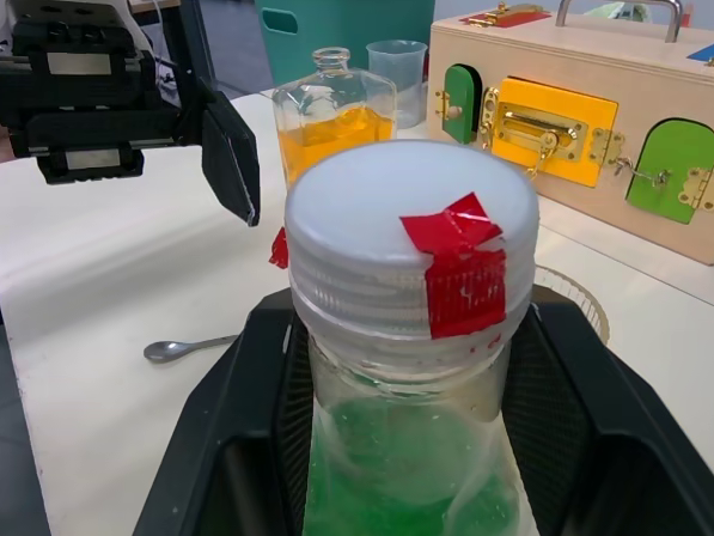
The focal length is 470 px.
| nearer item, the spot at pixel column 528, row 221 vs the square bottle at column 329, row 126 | The spot at pixel column 528, row 221 |
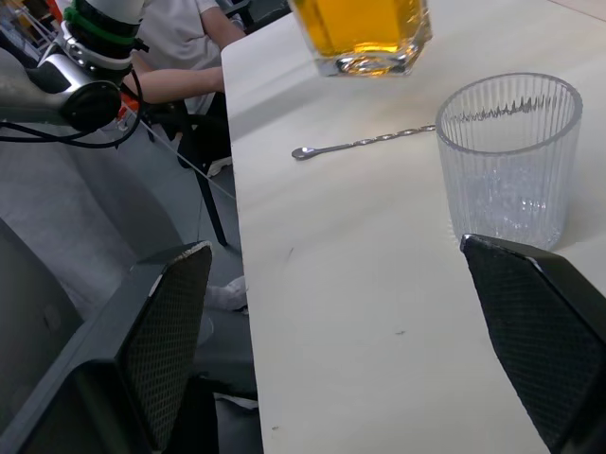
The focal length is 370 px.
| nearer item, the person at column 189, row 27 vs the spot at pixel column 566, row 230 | The spot at pixel column 566, row 230 |
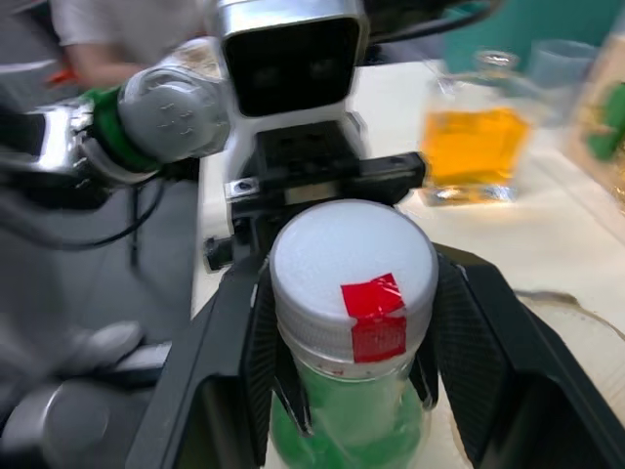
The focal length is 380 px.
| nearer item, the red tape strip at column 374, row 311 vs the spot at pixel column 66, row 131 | The red tape strip at column 374, row 311 |
